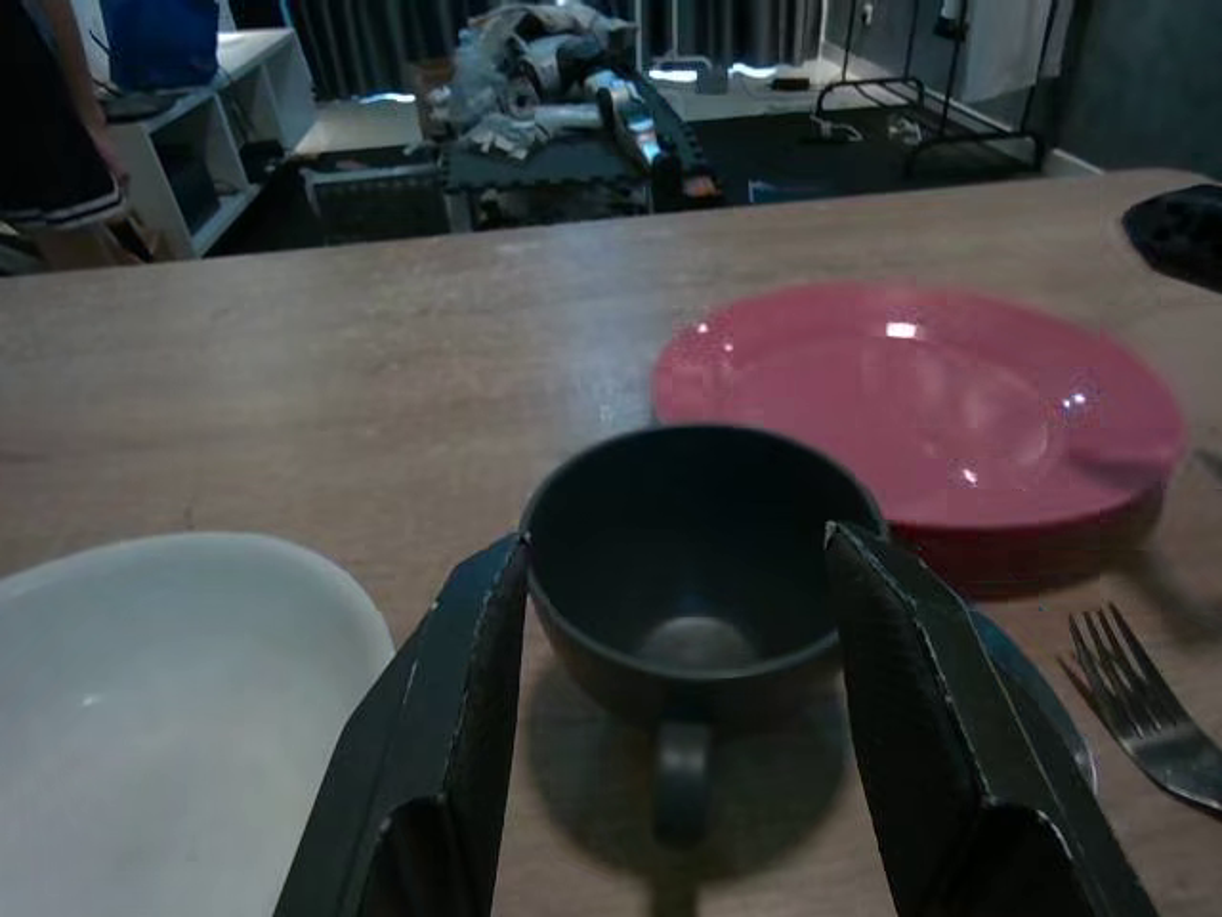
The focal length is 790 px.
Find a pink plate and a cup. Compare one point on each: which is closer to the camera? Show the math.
Pink plate: pixel (995, 381), depth ≈ 34.5 cm
Cup: pixel (676, 581), depth ≈ 23.8 cm
Depths: 23.8 < 34.5
Answer: cup
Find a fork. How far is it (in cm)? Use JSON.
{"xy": [1127, 692], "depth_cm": 21.4}
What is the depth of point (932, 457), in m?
0.307
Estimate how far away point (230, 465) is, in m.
0.334
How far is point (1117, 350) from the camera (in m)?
0.340
